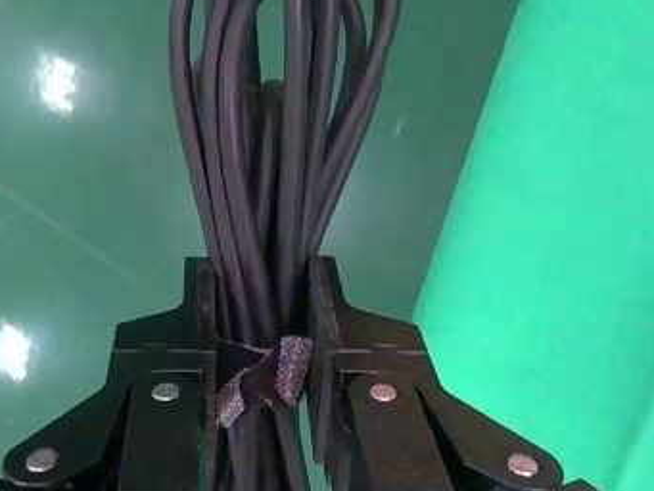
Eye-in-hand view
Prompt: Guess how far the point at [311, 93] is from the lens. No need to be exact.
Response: ~6 inches

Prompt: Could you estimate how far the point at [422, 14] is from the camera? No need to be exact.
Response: ~16 inches

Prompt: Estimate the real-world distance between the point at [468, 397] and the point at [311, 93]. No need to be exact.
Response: ~12 inches

